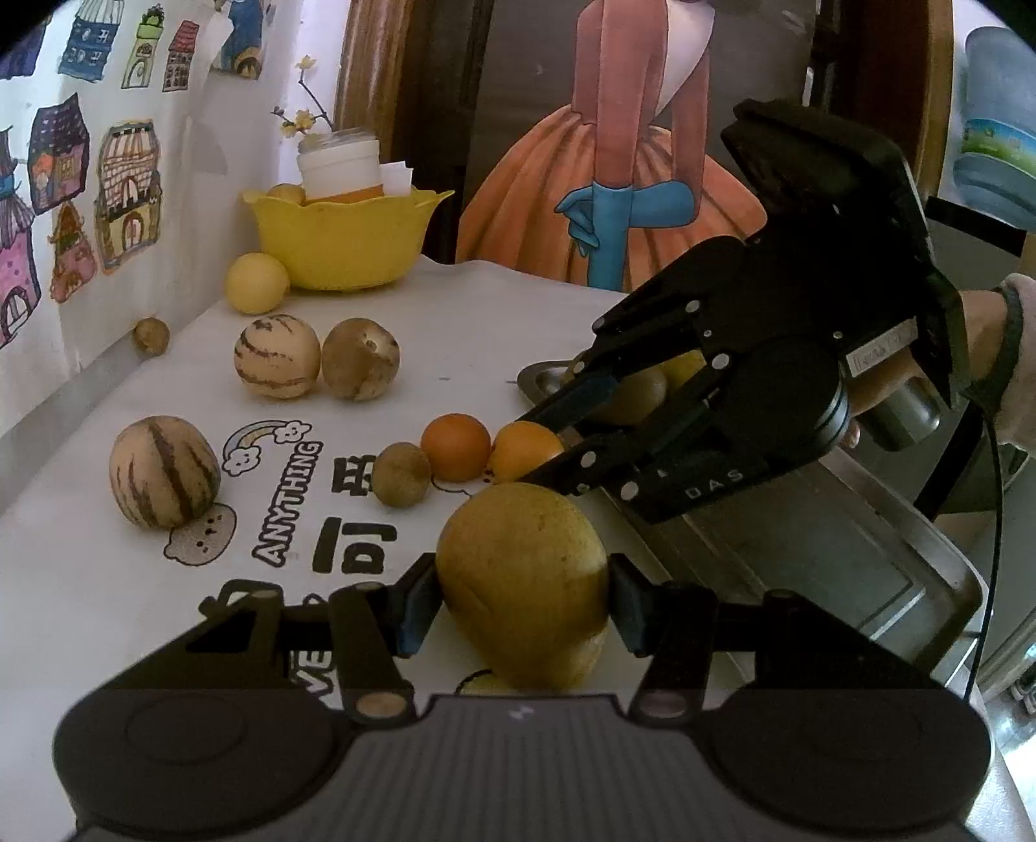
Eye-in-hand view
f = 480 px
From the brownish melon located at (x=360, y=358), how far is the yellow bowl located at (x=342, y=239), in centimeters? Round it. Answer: 19 centimeters or so.
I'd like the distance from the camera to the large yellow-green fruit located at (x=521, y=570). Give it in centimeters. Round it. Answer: I'd estimate 13 centimeters.
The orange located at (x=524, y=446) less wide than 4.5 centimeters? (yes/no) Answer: Yes
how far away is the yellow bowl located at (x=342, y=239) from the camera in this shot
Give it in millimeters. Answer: Around 375 millimeters.
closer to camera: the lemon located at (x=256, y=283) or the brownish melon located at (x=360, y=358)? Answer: The brownish melon is in front.
